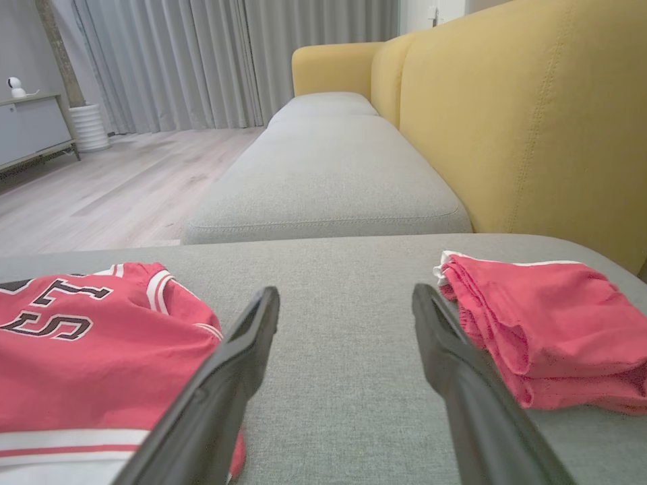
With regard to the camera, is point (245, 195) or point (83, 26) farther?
point (83, 26)

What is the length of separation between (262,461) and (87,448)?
10.2 cm

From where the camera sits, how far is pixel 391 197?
63.1 cm

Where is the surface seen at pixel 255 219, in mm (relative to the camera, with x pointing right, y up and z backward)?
(-123, 41, -612)

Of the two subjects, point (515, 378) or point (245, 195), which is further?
point (245, 195)

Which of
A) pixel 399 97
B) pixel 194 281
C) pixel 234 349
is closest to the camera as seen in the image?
pixel 234 349

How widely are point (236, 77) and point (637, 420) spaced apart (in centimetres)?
393.4

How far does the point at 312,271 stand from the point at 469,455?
0.306m

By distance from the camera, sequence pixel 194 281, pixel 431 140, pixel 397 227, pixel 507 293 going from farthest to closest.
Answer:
1. pixel 431 140
2. pixel 397 227
3. pixel 194 281
4. pixel 507 293

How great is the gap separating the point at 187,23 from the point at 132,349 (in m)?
3.952

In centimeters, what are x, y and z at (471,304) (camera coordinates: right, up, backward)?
(11.1, -4.6, -24.2)

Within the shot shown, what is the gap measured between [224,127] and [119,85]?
43.62 inches

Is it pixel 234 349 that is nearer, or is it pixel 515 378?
pixel 234 349

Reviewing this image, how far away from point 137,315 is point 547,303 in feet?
0.986

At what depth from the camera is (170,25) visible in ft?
10.933

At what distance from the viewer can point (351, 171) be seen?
2.390ft

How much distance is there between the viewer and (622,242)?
1.812ft

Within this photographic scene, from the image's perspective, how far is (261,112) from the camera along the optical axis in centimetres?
367.3

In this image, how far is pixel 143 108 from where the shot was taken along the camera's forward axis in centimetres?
368.8

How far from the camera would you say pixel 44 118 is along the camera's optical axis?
8.046 ft

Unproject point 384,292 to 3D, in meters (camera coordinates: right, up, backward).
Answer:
(0.059, -0.048, -0.318)

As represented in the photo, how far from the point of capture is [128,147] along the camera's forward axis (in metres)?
3.182

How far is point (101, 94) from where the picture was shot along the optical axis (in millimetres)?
3603
